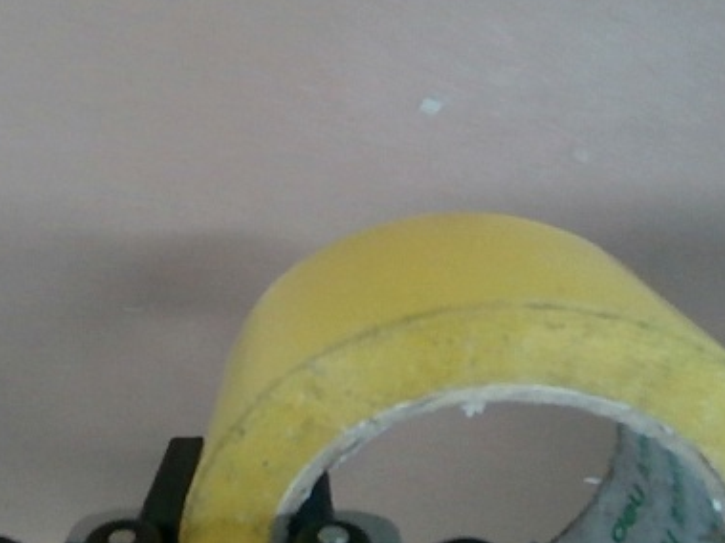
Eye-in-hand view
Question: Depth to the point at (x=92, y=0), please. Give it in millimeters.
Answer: 272 mm

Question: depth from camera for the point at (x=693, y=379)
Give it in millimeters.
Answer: 118 mm

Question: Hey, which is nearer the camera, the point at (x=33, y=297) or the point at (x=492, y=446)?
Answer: the point at (x=33, y=297)

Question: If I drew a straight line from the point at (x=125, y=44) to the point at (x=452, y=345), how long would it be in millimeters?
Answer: 217 mm

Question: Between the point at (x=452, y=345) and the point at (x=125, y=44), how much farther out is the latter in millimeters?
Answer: 162 mm

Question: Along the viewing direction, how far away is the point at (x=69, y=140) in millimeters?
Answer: 278 mm

